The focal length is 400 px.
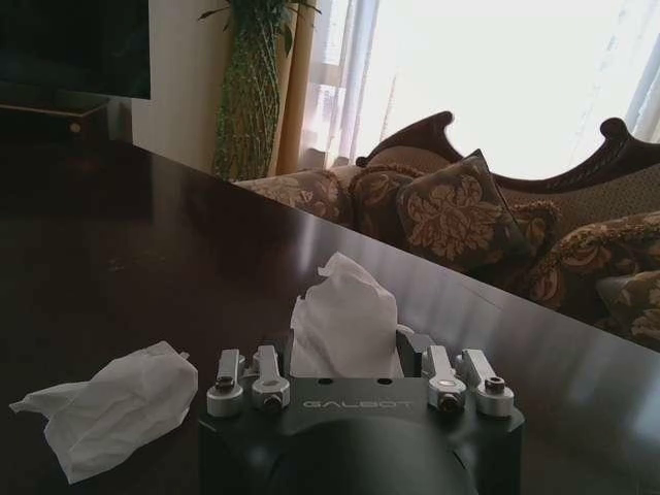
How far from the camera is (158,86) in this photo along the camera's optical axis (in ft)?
7.779

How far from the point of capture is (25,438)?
0.177m

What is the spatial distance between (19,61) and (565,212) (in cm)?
237.8

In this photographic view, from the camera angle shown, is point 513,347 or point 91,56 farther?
point 91,56

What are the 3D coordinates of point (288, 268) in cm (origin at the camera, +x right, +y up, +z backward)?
(-3.4, -1.6, -35.7)

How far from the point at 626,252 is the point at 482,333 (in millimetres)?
1045

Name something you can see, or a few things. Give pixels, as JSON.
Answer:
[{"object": "crumpled white paper tissue", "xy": [345, 328]}]

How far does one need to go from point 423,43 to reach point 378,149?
795 mm

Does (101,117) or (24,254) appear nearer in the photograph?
(24,254)

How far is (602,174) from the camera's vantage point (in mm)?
1309

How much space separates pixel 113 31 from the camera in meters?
1.899

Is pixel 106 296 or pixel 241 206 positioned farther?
pixel 241 206

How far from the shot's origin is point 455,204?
4.103 ft

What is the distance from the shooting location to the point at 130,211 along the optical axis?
1.383 ft

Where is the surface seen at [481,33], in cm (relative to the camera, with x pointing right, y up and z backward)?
(74.2, 104.7, -193.0)

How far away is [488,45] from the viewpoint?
6.324ft

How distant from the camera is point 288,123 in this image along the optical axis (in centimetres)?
258.3

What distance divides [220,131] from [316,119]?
85.3 centimetres
